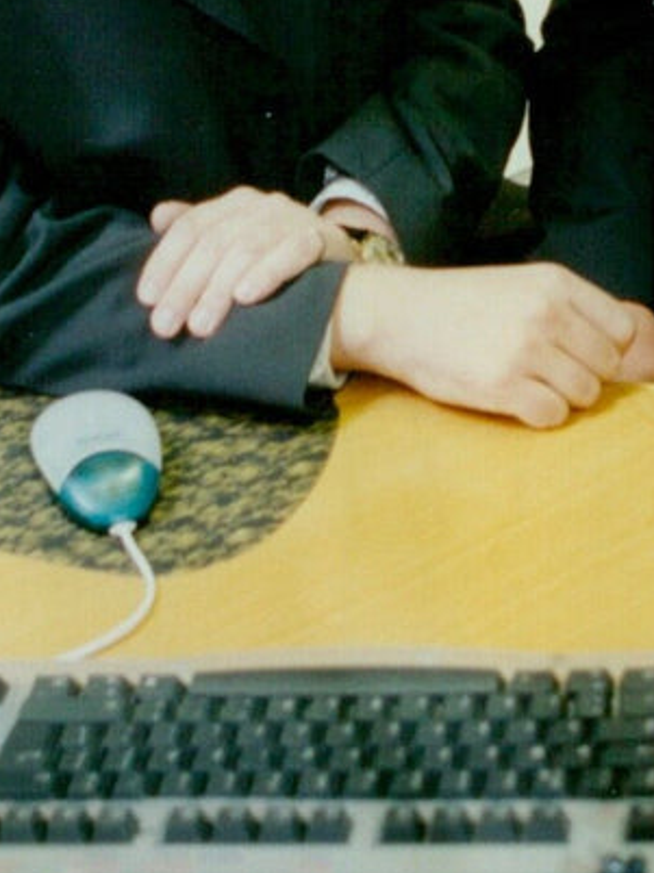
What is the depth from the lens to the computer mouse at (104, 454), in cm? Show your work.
Edges: (96, 391), (96, 533)
Physical span across the line of sight ≈ 6.6 cm
Span in pixels = 533 - 391 = 142 px
Focal length ≈ 1800 px
Depth = focal length * physical span / span in pixels = 1800 * 6.6 / 142 = 83.7 cm
